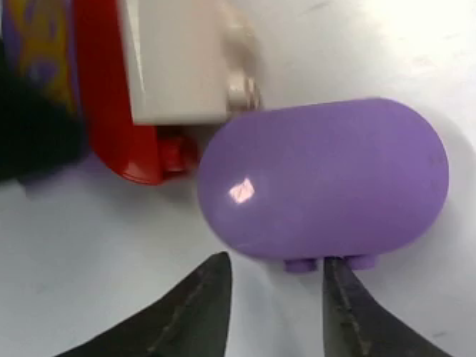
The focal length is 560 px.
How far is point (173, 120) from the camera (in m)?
0.131
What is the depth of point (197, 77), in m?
0.133
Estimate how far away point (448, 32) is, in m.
0.161
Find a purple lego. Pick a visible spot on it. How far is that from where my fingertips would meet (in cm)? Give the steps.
Where the fingertips would meet: at (274, 269), depth ≈ 14.9 cm
Purple lego: at (332, 180), depth ≈ 13.1 cm
Forward = object depth − fingertip depth = 13.1 − 14.9 = -1.8 cm
Right of the fingertips ≈ 1.4 cm
Down from the fingertips ≈ -2.3 cm
Straight-line distance = √(forward² + right² + down²) = √((-1.8)² + 1.4² + (-2.3)²) = 3.2 cm
